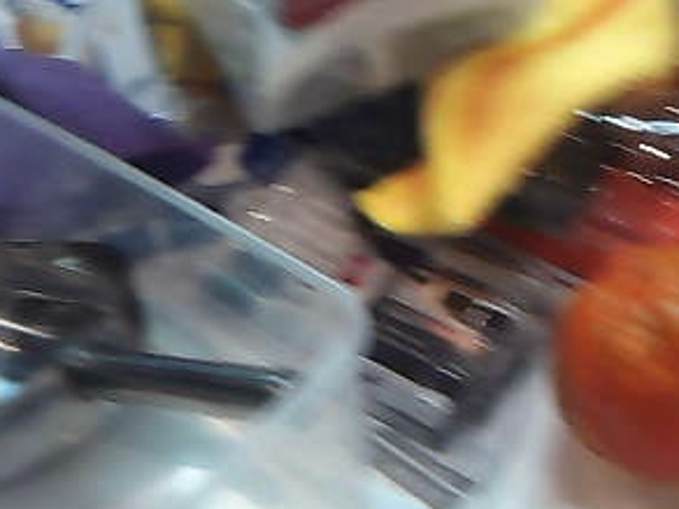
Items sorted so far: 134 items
Prompt: what's the real distance the spot at pixel (54, 49) to the orange ball at (677, 359)
Report lengths in centimeters.
Response: 34.4

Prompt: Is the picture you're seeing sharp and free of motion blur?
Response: No, it's very blurry

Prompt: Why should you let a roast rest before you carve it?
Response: Resting lets the juices settle back into the meat, so less runs out when it is cut.

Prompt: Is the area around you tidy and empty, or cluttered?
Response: Cluttered with many objects

Prompt: What's the distance from my viewpoint to the orange ball at (677, 359) (centimeters)?
Response: 30.2

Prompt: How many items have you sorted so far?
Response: I have sorted 134 items so far.

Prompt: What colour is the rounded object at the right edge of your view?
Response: Reddish orange

